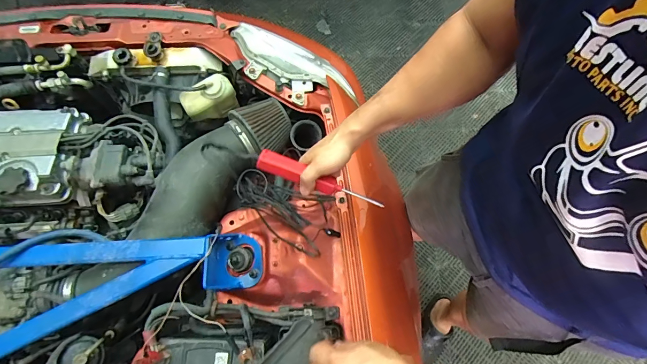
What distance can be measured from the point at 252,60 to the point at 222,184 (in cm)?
35.5

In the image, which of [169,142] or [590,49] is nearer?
[590,49]

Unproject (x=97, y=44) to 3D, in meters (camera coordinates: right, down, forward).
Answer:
(-0.627, -0.381, 0.945)

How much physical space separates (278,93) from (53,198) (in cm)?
56.2

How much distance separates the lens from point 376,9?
1.791 metres

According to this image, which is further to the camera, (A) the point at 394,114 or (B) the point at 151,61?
(B) the point at 151,61

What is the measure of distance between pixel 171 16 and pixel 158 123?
33.1 cm

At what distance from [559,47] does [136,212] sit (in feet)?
2.774

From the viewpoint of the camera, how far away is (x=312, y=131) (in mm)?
1045

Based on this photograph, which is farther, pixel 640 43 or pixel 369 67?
pixel 369 67

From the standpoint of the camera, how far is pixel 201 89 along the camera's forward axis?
2.927 feet

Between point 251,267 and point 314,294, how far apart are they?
14.3 centimetres

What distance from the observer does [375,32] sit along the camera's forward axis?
1742mm

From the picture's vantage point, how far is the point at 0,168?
72.2 cm

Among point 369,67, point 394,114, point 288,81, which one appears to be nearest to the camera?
point 394,114

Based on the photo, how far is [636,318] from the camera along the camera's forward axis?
0.930ft

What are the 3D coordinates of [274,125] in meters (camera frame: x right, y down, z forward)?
(-0.121, -0.140, 0.847)

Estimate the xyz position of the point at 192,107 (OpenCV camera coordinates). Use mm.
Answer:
(-345, -195, 901)

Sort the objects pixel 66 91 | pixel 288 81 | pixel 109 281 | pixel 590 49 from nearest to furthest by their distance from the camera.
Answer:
pixel 590 49, pixel 109 281, pixel 288 81, pixel 66 91

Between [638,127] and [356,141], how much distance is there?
354 millimetres

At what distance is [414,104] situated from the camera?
0.500m

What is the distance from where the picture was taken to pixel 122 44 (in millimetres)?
950

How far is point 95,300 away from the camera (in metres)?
0.629
